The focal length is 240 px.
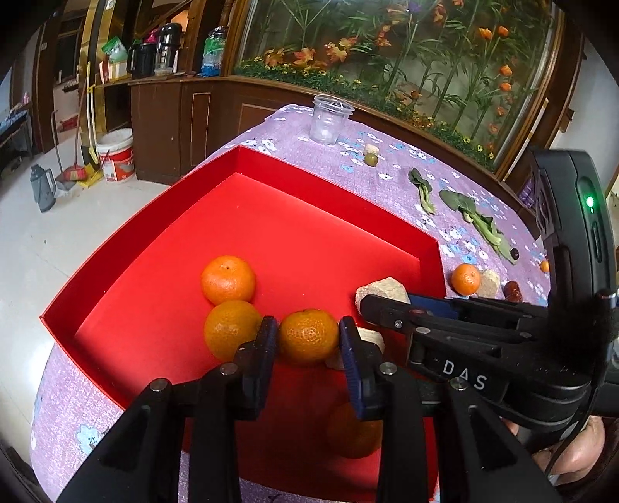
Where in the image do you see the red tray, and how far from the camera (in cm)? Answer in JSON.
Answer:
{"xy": [154, 217], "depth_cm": 14.3}

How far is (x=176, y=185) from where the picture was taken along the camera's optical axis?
0.506 ft

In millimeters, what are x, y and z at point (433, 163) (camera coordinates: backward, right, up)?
(-565, 352, 274)

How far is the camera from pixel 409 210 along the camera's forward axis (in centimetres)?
32.0

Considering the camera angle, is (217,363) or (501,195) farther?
(501,195)

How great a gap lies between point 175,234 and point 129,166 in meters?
1.704

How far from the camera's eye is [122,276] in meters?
0.126

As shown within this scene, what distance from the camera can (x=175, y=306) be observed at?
131 mm

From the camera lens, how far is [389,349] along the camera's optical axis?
15.9 cm

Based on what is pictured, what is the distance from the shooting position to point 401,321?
0.123 m

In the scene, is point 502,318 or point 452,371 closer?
point 452,371

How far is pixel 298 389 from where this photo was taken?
0.405 ft

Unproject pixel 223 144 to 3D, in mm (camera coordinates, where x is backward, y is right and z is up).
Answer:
(-1288, -535, 723)

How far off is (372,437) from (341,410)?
0.077 feet

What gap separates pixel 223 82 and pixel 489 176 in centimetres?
168.0

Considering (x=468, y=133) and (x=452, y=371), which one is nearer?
(x=452, y=371)

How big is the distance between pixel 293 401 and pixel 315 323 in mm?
51

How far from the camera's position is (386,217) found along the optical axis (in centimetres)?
22.6
